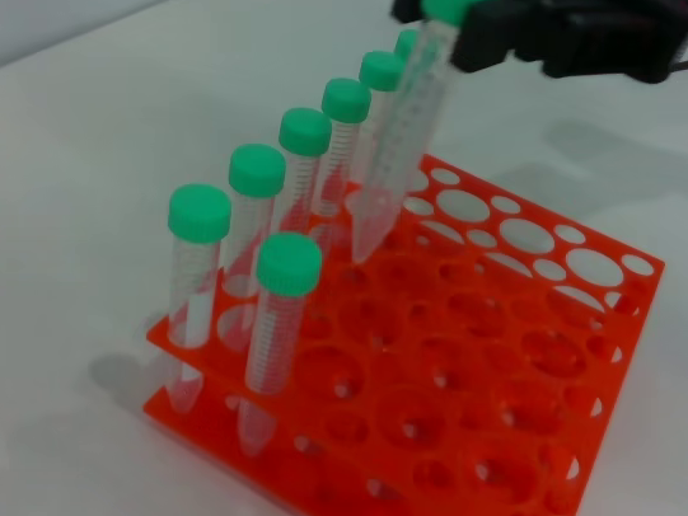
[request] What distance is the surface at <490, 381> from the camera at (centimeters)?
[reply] 30.8 cm
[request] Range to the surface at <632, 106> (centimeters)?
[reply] 61.2 cm
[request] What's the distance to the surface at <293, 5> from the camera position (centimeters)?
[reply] 62.0 cm
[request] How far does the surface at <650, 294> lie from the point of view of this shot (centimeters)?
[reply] 37.3 cm
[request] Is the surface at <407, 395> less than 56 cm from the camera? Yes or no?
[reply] Yes
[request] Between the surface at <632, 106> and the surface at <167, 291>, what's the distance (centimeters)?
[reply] 41.6 cm
